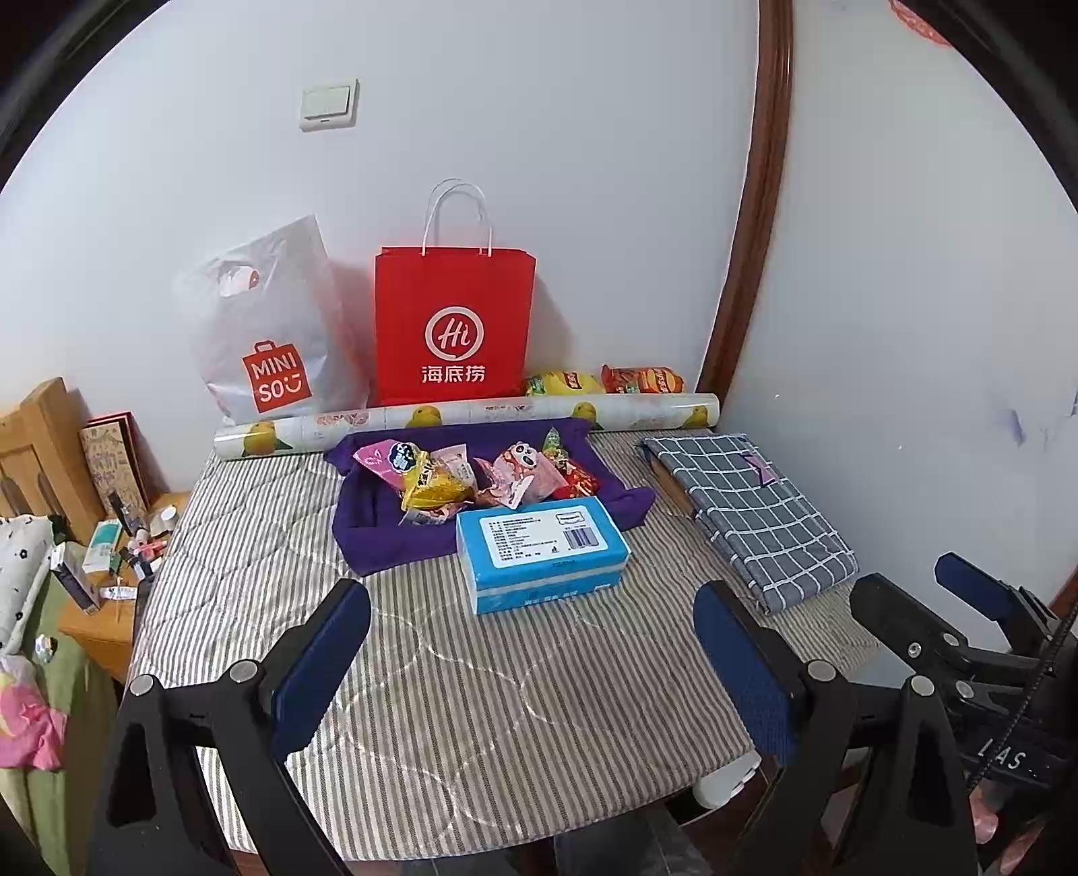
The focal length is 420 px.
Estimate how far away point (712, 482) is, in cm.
55.9
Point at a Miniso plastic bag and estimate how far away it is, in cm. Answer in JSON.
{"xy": [263, 315], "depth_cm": 42.9}
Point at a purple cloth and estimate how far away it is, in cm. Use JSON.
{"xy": [372, 542], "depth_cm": 39.4}
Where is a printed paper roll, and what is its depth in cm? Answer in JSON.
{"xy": [615, 412], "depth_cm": 67.6}
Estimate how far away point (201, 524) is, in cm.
40.4
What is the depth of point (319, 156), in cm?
42.8
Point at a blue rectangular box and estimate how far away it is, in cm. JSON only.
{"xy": [559, 548], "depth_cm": 38.6}
